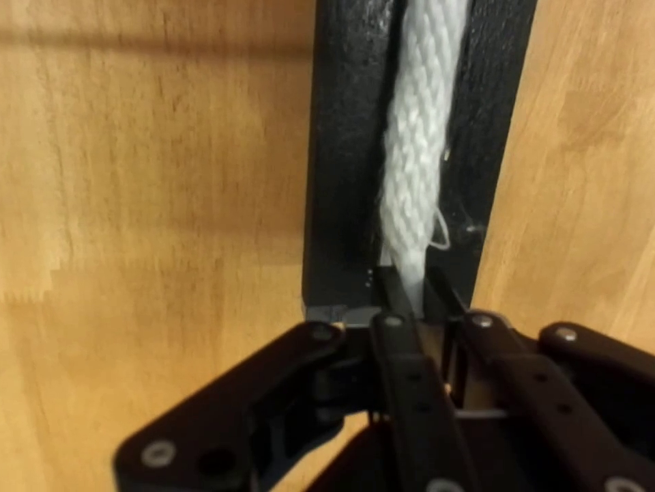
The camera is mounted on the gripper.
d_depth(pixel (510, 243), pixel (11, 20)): 8.3cm
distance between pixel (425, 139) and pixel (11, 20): 15.4cm
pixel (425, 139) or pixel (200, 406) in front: pixel (200, 406)
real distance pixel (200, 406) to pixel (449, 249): 11.8cm
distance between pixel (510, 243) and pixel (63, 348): 23.1cm
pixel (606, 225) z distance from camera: 26.9cm
